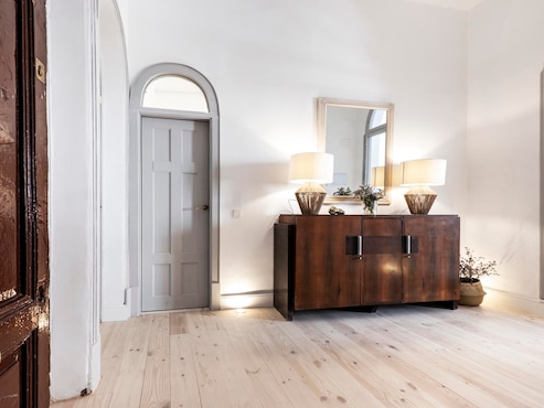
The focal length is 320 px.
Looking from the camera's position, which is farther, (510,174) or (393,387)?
(510,174)

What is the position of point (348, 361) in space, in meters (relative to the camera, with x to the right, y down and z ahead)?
(0.51, 1.05, 2.16)

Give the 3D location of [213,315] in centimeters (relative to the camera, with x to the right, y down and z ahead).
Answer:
(-56, 107, 305)

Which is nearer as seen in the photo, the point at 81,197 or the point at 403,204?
the point at 81,197

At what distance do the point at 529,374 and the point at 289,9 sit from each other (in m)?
3.73

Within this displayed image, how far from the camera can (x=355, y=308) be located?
3.35 m

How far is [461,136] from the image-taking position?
4.06 meters

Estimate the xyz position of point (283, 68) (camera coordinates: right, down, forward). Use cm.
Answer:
(11, -143, 349)

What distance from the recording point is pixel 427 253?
10.8 ft

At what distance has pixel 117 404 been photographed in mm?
1611

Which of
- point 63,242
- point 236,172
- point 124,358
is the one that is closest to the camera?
point 63,242

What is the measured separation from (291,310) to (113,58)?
109 inches

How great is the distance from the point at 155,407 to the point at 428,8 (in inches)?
187

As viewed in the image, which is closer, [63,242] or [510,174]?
[63,242]

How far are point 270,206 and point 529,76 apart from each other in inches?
116

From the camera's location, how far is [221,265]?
3.25 m

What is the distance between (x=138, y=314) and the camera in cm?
301

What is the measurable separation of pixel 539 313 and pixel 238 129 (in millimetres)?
3483

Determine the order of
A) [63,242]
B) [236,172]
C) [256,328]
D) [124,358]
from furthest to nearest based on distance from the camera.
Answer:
[236,172] > [256,328] > [124,358] > [63,242]

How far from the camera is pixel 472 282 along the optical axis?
11.7ft

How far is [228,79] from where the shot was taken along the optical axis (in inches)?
131

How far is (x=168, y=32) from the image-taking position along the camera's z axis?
3166mm

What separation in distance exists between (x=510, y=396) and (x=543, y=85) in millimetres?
2998
